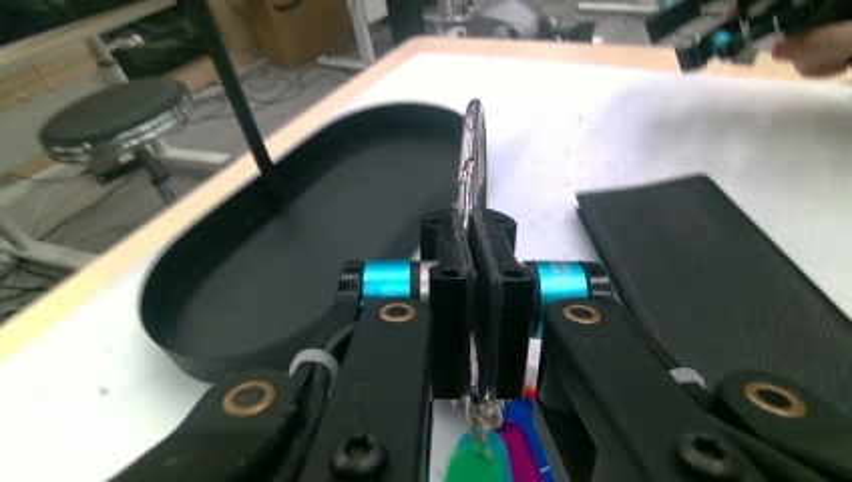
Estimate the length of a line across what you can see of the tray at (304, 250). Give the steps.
Real size ≈ 29.2 cm
Edge pixels: (172, 355), (448, 109)
Size in the image = sqrt((448 - 172)^2 + (355 - 109)^2) = 370 px
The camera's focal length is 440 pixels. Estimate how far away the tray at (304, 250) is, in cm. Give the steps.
Distance = focal length * real size / size in the image = 440 * 29.2 / 370 = 34.7 cm
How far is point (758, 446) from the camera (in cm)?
5.1
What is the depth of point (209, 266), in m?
0.33
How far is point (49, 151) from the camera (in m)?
0.89
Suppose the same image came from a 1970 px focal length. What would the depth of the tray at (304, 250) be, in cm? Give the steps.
Distance = focal length * real size / size in the image = 1970 * 29.2 / 370 = 155.5 cm
